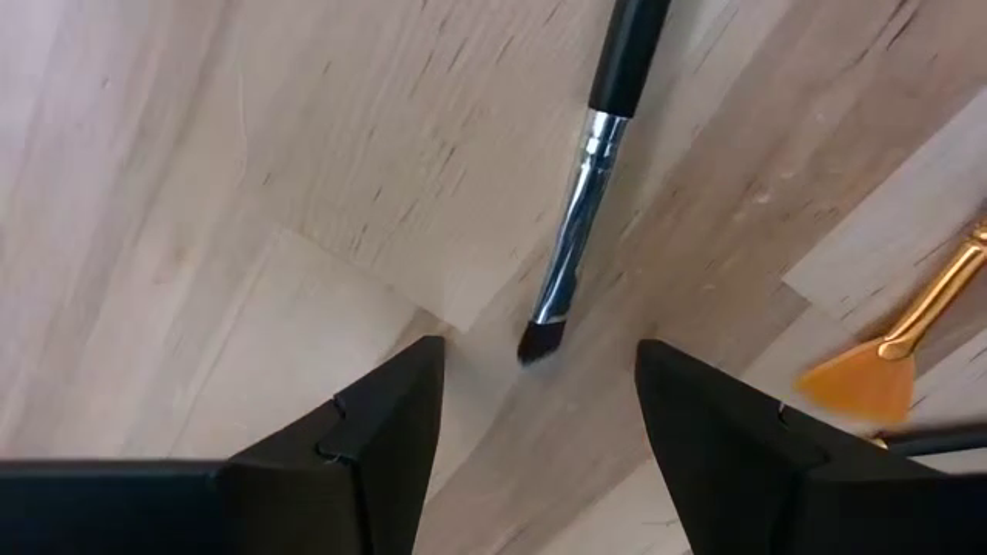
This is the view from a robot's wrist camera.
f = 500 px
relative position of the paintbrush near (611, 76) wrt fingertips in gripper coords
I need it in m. right by 0.007 m; up by 0.059 m; back by 0.014 m
